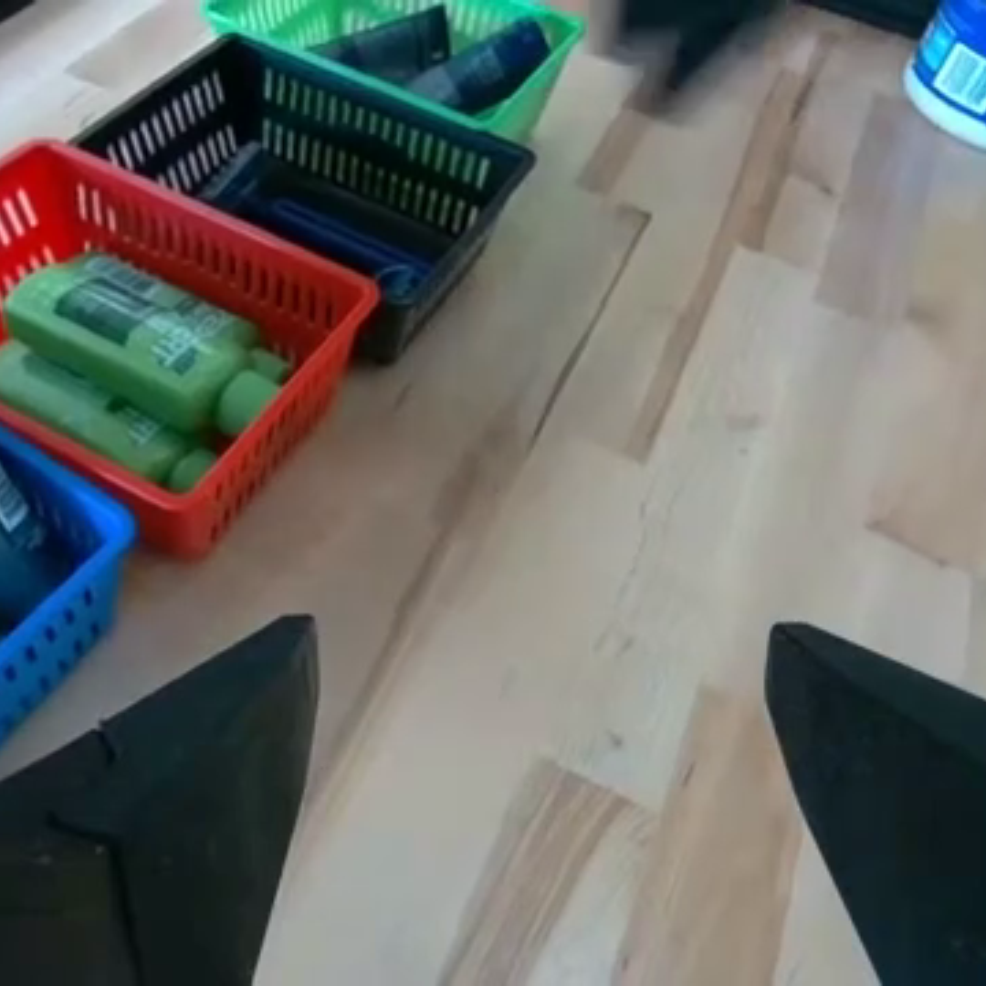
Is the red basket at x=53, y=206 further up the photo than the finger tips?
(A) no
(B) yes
(B)
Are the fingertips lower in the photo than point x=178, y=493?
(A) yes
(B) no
(A)
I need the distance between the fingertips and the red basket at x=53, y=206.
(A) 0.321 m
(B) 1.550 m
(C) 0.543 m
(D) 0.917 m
(A)
